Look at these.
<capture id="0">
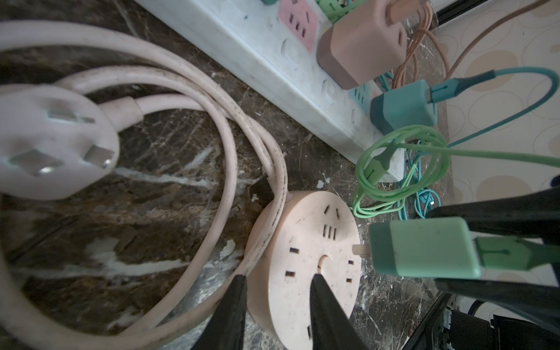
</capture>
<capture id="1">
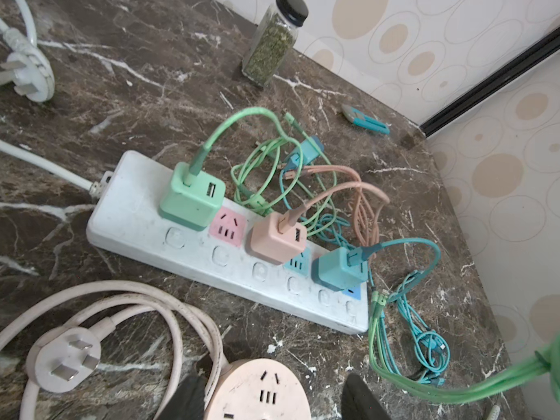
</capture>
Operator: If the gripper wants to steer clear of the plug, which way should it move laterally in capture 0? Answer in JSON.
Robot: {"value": "left"}
